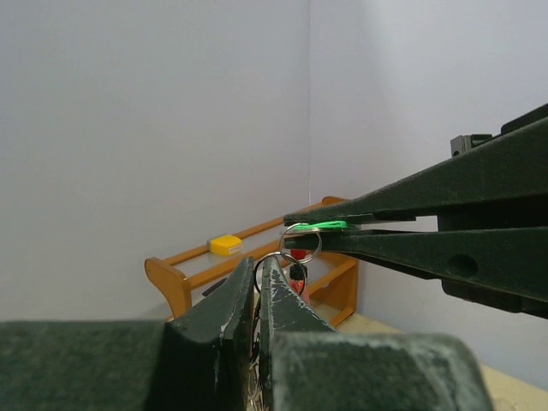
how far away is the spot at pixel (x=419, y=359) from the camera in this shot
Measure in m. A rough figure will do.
0.03 m
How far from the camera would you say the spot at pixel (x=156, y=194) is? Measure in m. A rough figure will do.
0.62 m
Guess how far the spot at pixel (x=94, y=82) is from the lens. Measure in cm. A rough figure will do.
51 cm
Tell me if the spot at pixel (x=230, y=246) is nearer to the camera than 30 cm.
No
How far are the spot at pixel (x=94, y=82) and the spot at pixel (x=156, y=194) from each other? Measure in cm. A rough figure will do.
21 cm
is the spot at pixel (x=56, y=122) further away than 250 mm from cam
Yes
